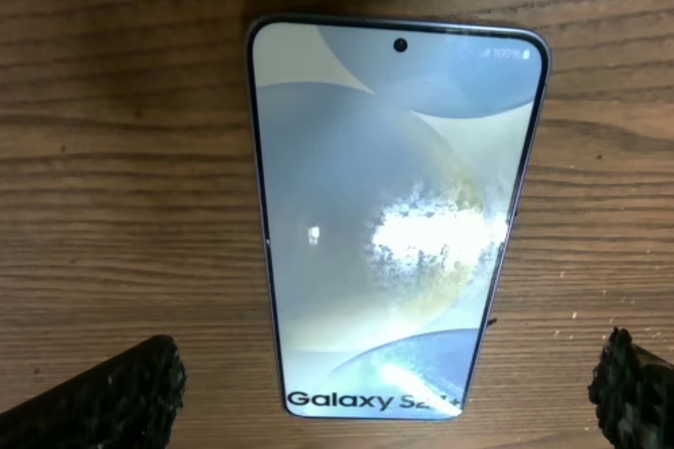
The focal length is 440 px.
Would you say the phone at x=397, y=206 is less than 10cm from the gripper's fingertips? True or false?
True
